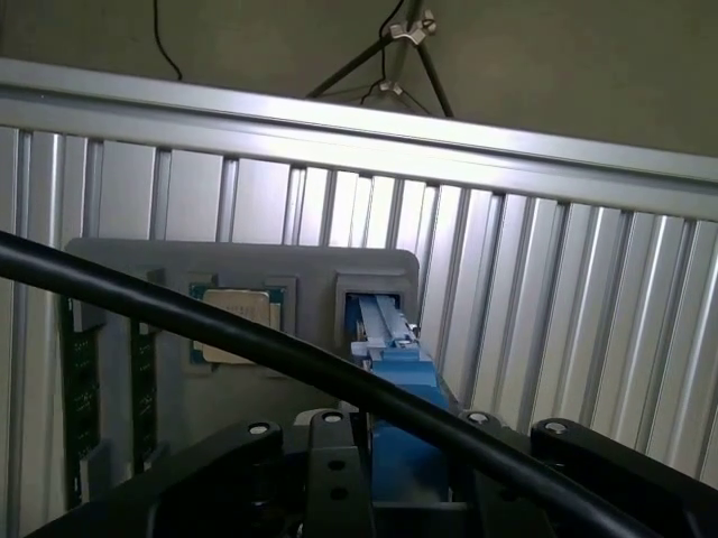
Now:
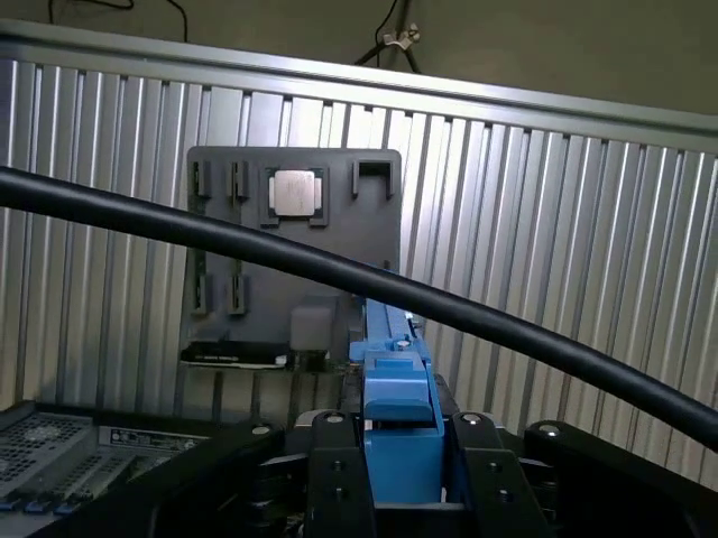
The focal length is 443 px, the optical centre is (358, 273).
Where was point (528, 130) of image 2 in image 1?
[622, 211]
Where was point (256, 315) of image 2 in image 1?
hidden
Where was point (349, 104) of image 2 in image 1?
[332, 169]
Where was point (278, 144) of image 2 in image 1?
[217, 234]
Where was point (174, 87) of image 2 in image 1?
[41, 141]
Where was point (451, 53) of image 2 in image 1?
[469, 44]
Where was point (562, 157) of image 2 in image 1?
[673, 253]
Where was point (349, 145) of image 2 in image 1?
[331, 236]
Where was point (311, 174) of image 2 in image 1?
[265, 296]
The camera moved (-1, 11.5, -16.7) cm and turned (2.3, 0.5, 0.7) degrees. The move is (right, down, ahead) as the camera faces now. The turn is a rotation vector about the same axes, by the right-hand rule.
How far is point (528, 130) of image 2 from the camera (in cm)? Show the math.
Same point in image 1: (622, 211)
Lens distortion: small
With the camera's turn undone = (622, 211) rotated by (-2.3, -0.5, -0.7) degrees = (615, 226)
Shift in y = 226 - 130 = 96 px
Pixels from centre = 226 - 273 = -47 px
Depth = (focal length · move down - pixels from centre · move ahead) / shift = (443 · 11.5 - (-47) · (-16.7)) / 96 = (5094.5 - 784.9) / 96 = 4309.6 / 96 = 44.9 cm
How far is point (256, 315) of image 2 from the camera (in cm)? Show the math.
Same point in image 1: hidden, so can't triangulate
Depth by eye ≈ 43.2 cm
